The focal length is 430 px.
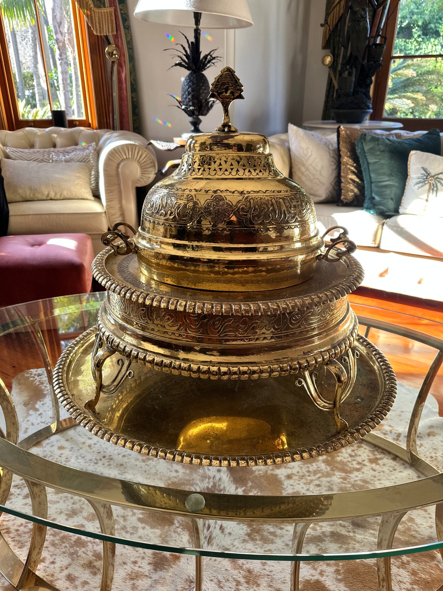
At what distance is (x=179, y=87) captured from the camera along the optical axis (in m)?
2.70

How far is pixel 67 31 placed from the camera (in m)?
2.77

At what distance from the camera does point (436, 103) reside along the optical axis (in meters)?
2.71

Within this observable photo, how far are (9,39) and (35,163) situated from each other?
1.05 metres

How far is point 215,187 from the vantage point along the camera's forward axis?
51 cm

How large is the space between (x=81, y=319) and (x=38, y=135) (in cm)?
201

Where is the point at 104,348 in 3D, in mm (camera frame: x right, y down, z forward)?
(-153, 69, 564)

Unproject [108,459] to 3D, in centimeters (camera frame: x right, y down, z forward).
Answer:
(-21, 30, 79)

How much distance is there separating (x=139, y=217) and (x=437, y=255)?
1.46m

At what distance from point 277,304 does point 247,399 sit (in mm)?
180

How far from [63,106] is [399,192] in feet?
7.58

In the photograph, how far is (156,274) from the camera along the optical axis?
541mm

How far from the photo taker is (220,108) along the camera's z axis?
254 centimetres

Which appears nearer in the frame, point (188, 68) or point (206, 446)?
point (206, 446)

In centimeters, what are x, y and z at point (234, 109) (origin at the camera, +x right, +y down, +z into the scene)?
(7, -106, 245)

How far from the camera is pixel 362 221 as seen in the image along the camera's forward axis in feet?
6.15

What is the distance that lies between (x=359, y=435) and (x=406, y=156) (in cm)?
176

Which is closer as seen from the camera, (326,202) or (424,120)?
(326,202)

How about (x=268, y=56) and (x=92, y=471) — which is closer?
(x=92, y=471)

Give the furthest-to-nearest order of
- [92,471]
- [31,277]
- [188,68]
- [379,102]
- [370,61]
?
1. [379,102]
2. [370,61]
3. [188,68]
4. [31,277]
5. [92,471]

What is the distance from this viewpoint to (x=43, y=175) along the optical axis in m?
2.17

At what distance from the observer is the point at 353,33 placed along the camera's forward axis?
7.92 ft

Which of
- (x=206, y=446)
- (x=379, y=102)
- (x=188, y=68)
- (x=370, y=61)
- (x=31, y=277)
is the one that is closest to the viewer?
(x=206, y=446)
